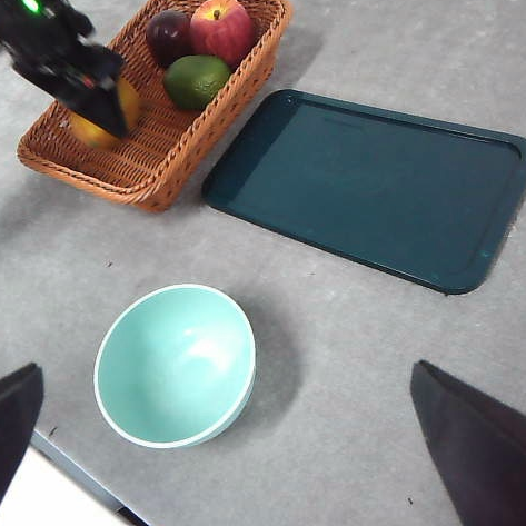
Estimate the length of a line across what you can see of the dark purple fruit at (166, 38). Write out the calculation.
Physical size ≈ 5.3 cm
Edge pixels: (149, 48), (189, 25)
Size in the image = √((189 − 149)² + (48 − 25)²) = 46 px
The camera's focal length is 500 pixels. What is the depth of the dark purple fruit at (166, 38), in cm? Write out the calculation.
Distance from the camera = focal length × physical size / size in the image = 500 × 5.3 / 46 = 57.6 cm
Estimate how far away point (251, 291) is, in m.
0.431
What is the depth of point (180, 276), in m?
0.461
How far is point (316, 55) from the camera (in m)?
0.567
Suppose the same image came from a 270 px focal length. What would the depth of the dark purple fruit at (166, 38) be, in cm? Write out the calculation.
Distance from the camera = focal length × physical size / size in the image = 270 × 5.3 / 46 = 31.1 cm
